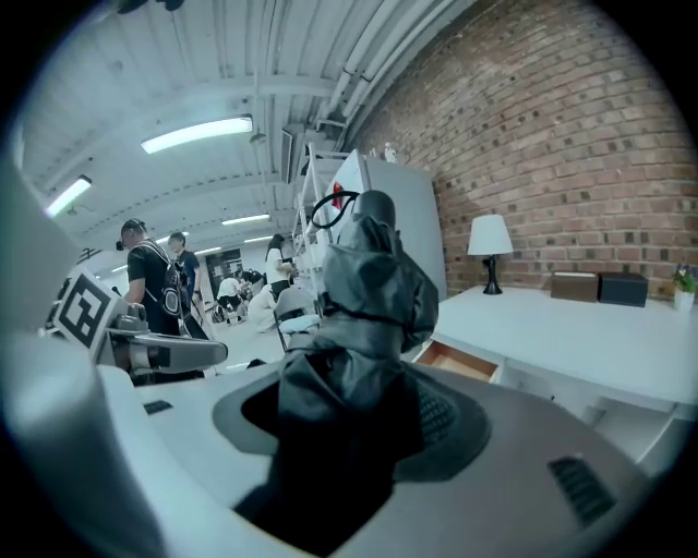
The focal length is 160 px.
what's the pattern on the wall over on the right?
brickwork
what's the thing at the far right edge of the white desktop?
a small potted plant
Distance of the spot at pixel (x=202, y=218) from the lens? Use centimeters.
319.3
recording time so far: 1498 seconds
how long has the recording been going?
1498 seconds
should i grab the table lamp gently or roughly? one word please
gently
